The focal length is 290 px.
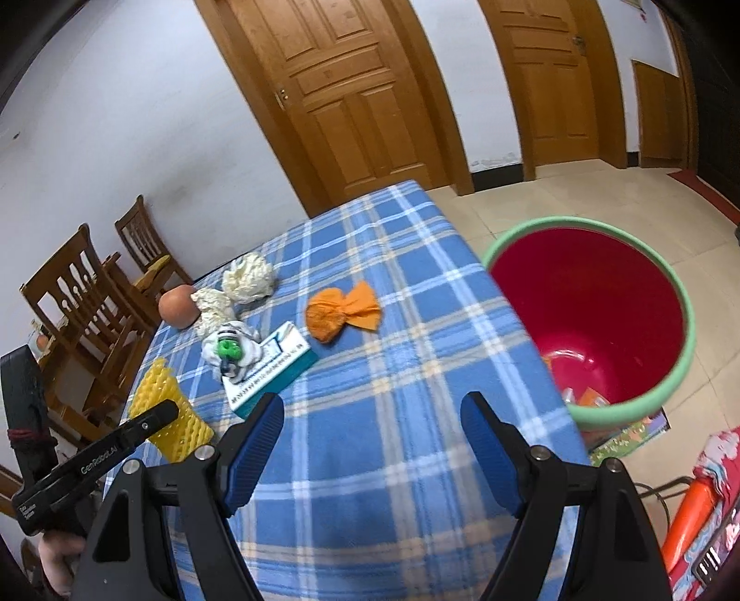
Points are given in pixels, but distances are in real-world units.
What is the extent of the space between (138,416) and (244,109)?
5.159ft

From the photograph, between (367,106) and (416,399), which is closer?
(416,399)

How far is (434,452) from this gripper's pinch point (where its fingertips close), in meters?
0.06

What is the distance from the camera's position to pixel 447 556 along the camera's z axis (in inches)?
4.24

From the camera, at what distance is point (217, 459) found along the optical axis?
0.230 feet

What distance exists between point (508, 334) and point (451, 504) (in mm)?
120

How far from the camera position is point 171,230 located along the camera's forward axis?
4.936 ft

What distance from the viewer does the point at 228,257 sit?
1.73 meters

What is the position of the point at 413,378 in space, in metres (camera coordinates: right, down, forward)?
(0.030, 0.039, 0.194)

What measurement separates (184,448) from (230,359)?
9.1 cm

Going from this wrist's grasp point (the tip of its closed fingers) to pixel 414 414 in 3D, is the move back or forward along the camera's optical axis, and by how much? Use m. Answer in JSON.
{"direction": "forward", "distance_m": 0.046}

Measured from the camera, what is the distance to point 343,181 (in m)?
1.65

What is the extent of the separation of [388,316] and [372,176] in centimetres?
166.0

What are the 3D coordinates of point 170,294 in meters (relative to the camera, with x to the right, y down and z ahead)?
(-0.313, -0.043, 0.361)

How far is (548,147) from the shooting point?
1.37 metres

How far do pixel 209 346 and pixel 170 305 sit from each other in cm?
18.1

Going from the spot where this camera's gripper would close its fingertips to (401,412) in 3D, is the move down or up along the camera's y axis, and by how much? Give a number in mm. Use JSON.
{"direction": "down", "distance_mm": 23}

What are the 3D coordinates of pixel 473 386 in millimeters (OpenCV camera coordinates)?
(66, 42, 172)

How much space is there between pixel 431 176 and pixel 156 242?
186.4 centimetres

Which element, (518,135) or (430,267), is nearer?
(430,267)

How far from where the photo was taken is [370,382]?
0.20 m

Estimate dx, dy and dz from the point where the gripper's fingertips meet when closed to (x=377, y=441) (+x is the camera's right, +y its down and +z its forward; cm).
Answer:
(0.3, 4.0, 4.2)

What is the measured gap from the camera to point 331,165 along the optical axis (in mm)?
1570

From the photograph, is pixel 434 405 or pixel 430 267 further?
pixel 430 267

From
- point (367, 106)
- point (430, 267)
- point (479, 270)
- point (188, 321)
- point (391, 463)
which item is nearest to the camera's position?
point (391, 463)

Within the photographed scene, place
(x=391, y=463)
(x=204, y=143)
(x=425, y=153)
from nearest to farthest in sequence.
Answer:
1. (x=391, y=463)
2. (x=204, y=143)
3. (x=425, y=153)

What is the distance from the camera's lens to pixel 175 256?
1650 millimetres
